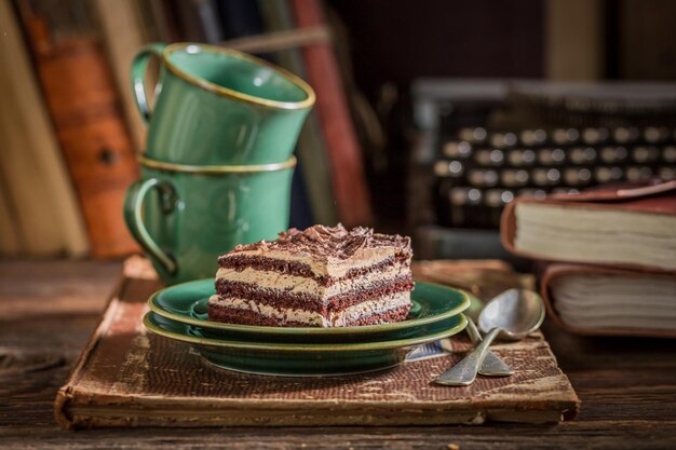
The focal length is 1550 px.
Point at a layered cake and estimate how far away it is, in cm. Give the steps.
Pixel: (316, 278)
Opposite edges: (217, 287), (409, 272)
Size in the image = sqrt((409 - 217)^2 + (287 - 272)^2) = 193 px
Physical size ≈ 9.5 cm
Distance from the camera = focal length * physical size / size in the image = 1550 * 9.5 / 193 = 76.3 cm
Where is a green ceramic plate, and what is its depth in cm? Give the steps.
Pixel: (202, 290)
Opposite edges: (150, 308), (463, 310)
Size in the image = sqrt((463 - 150)^2 + (310 - 308)^2) = 313 px
Physical size ≈ 15.6 cm
Distance from the camera = focal length * physical size / size in the image = 1550 * 15.6 / 313 = 77.3 cm
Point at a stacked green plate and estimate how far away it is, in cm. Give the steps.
Pixel: (302, 341)
Opposite edges: (144, 322), (458, 331)
Size in the image = sqrt((458 - 144)^2 + (331 - 322)^2) = 314 px
Physical size ≈ 15.0 cm
Distance from the camera = focal length * physical size / size in the image = 1550 * 15.0 / 314 = 74.0 cm
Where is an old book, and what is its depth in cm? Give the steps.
Pixel: (257, 400)
Opposite edges: (71, 375), (577, 400)
Size in the image = sqrt((577 - 71)^2 + (400 - 375)^2) = 507 px
Physical size ≈ 23.6 cm
Distance from the camera = focal length * physical size / size in the image = 1550 * 23.6 / 507 = 72.1 cm
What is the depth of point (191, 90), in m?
0.90
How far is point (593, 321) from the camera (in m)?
0.86
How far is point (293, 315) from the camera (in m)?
0.75
